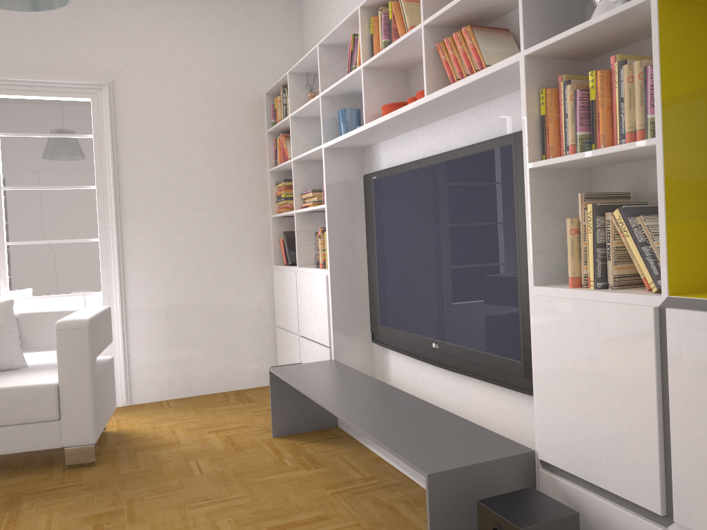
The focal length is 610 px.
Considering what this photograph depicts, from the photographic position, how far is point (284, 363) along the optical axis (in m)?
5.02

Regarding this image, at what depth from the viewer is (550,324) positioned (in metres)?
2.03

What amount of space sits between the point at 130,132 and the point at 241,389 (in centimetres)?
226

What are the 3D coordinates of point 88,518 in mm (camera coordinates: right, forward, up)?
(-1203, 2782, -1211)

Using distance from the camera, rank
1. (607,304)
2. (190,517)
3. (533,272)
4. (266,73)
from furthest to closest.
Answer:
(266,73) > (190,517) > (533,272) > (607,304)

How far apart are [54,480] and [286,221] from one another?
2.68 meters

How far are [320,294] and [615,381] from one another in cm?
253

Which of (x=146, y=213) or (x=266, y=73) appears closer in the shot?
(x=146, y=213)

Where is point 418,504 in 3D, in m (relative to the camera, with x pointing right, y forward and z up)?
(0.29, 2.77, -1.14)

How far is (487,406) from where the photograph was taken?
291 cm

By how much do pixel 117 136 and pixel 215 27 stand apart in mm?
1207

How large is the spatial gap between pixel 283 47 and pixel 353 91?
5.50 feet

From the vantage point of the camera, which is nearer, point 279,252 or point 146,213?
point 146,213

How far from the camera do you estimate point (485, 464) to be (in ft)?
6.82

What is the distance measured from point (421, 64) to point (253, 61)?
228 centimetres

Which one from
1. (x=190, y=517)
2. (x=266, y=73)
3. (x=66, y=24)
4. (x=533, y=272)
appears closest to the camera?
(x=533, y=272)

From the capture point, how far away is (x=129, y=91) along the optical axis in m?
4.76

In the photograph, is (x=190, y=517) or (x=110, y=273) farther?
(x=110, y=273)

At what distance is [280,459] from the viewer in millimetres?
3413

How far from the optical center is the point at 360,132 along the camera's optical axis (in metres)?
3.44

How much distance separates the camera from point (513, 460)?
212cm

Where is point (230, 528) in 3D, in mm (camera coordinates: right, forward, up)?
(-526, 2613, -1182)

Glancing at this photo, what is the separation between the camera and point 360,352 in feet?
13.3
